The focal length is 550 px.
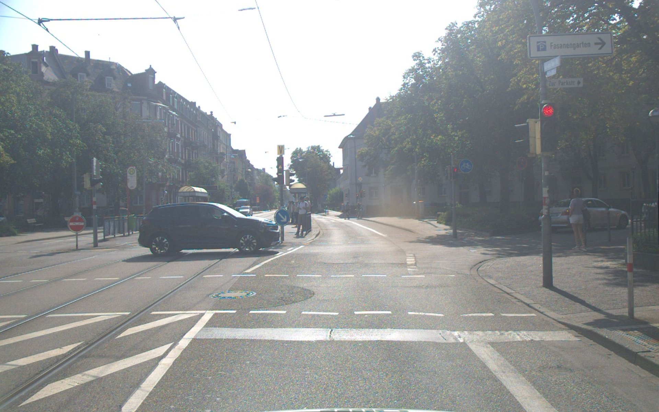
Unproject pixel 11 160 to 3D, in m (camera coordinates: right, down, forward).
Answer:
(-18.40, -2.31, 31.51)

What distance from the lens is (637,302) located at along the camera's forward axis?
6799 mm

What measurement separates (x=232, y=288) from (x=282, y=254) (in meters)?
6.56

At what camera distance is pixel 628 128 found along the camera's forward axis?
142 feet

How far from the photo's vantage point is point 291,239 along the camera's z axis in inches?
911

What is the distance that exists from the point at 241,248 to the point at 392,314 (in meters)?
10.4

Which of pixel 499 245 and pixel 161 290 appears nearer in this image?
pixel 161 290

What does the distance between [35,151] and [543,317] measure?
36287 millimetres

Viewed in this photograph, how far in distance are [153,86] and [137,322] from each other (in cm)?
7300

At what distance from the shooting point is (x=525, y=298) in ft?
29.0

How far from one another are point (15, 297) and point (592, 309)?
936cm

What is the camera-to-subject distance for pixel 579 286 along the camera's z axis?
939cm

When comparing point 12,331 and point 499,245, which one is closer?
point 12,331

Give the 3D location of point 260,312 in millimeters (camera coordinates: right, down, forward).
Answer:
(-1036, 1456, 7718)

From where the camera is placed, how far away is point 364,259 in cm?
1490

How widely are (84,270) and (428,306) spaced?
9479 mm

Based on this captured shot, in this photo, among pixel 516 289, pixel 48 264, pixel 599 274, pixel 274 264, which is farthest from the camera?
pixel 48 264

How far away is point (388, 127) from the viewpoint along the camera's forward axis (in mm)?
67650

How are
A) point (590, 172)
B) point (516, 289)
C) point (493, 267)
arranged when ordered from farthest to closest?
1. point (590, 172)
2. point (493, 267)
3. point (516, 289)

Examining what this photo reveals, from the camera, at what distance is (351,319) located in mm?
7181

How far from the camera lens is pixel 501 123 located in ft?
94.5

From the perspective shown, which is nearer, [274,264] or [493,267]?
[493,267]

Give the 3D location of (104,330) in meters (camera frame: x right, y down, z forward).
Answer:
(-2.79, 1.47, 6.70)
